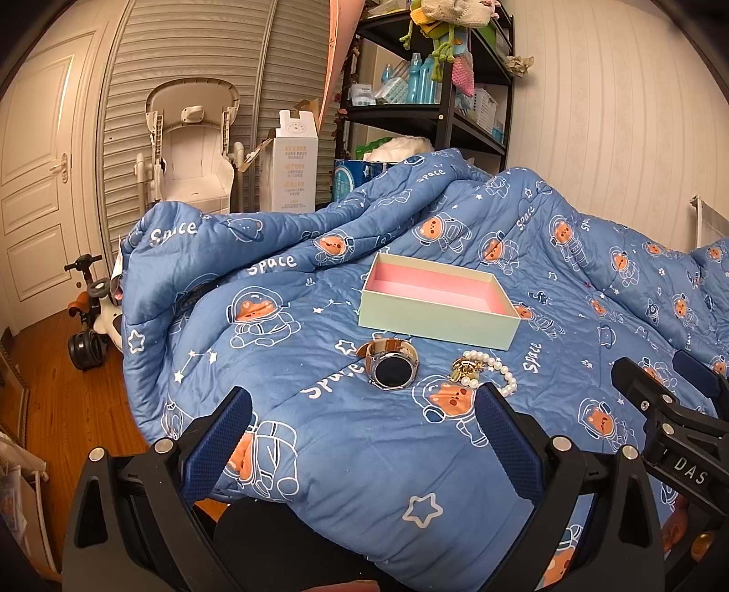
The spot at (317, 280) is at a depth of 43.8 cm.
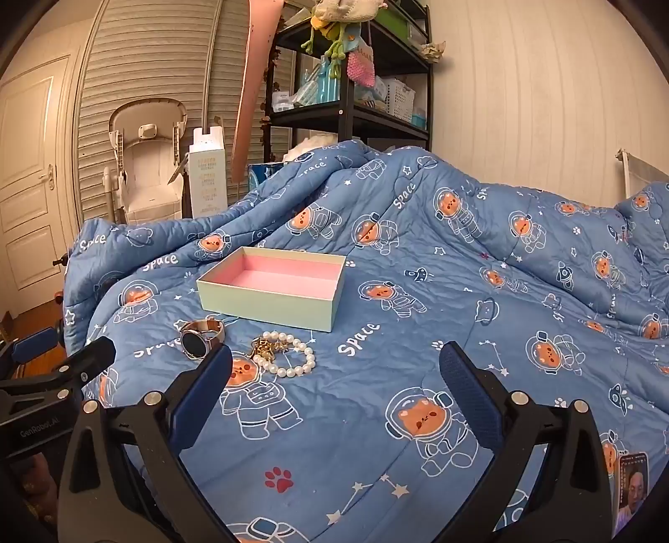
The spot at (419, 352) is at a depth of 29.2 cm.
